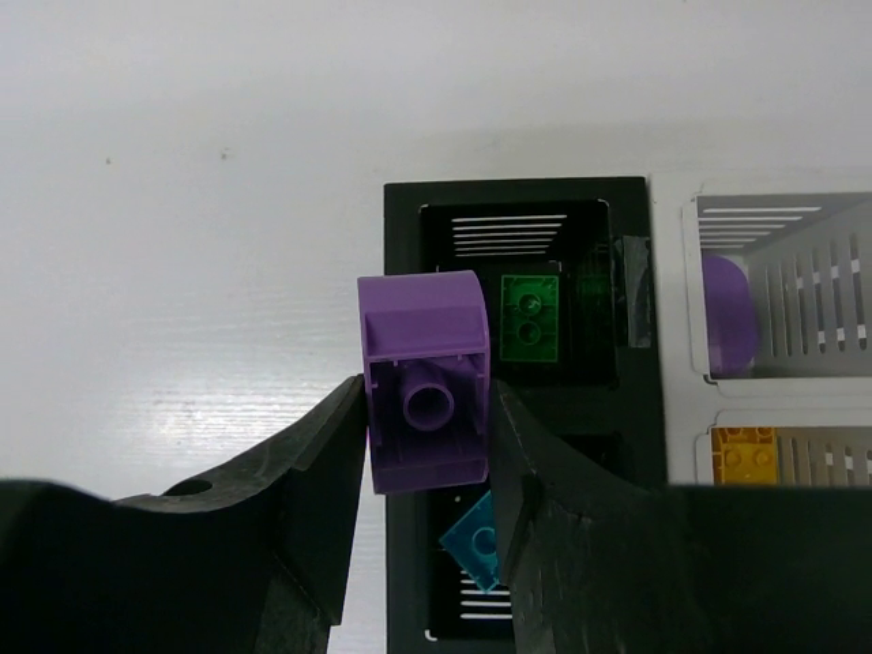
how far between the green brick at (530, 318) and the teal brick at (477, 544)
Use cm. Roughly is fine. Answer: 12 centimetres
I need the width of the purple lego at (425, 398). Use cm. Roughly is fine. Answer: 3 centimetres
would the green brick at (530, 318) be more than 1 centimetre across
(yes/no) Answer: Yes
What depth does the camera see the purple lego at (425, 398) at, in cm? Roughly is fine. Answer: 15 centimetres
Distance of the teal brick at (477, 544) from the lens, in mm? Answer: 240 millimetres
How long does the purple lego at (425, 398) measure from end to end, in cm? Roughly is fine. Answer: 6 centimetres
